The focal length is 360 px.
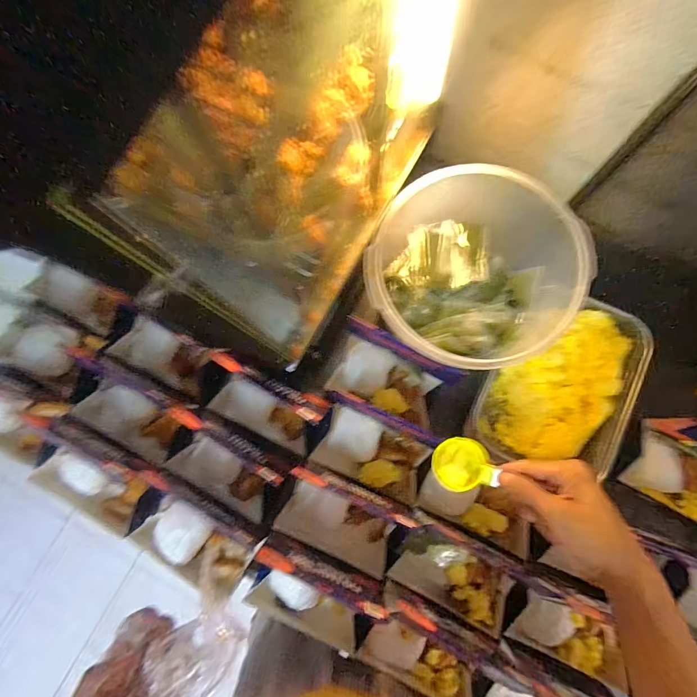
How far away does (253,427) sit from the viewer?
615 mm

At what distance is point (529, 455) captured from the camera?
575 mm

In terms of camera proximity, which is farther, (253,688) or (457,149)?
(457,149)

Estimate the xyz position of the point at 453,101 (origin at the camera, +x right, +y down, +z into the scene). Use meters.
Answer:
(0.168, -0.395, 0.582)

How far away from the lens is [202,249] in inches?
17.74

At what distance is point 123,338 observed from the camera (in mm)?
616

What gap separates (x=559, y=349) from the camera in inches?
22.80

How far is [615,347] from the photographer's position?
585mm

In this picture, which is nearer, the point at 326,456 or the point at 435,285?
the point at 435,285

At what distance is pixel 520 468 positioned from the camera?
376mm

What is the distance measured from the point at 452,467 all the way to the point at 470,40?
576 millimetres

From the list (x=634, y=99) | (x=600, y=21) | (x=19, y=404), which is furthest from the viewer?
(x=19, y=404)

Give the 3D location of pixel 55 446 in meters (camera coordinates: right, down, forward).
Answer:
(-0.458, 0.153, 0.570)

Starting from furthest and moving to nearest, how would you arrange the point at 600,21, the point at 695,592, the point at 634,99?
the point at 695,592 → the point at 634,99 → the point at 600,21

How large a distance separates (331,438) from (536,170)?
54.8 cm

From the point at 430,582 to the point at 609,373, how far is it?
1.396ft

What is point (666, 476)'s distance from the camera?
557 millimetres

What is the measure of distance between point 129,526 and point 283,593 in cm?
25.8

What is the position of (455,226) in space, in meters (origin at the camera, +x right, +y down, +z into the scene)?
(0.160, -0.184, 0.549)

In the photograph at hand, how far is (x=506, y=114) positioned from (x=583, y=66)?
0.362 feet

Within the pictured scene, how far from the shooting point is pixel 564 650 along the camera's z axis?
0.543 m

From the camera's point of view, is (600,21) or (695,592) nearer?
(600,21)

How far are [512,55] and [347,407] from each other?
54.3 cm
